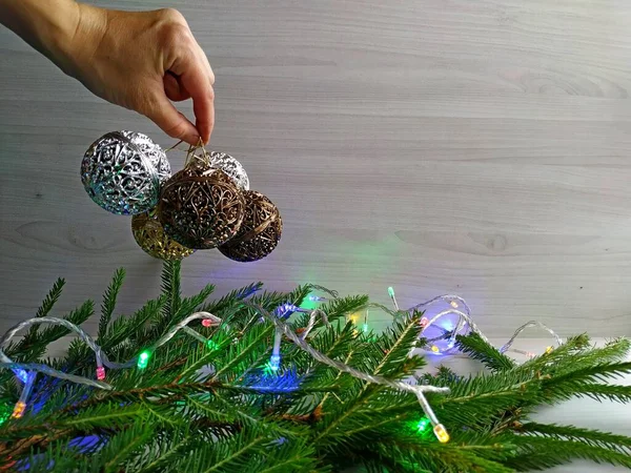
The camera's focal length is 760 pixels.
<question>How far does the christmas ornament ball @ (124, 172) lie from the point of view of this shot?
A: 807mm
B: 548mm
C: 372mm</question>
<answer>B</answer>
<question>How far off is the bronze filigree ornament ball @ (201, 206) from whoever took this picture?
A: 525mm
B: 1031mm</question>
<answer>A</answer>
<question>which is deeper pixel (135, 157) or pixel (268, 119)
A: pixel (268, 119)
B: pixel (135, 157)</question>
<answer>A</answer>
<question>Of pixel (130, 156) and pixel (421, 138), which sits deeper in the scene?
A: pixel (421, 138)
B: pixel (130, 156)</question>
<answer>A</answer>
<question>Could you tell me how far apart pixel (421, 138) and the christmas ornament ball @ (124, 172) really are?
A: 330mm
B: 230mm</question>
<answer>A</answer>
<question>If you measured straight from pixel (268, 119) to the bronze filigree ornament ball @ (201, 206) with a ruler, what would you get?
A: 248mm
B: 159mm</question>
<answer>A</answer>
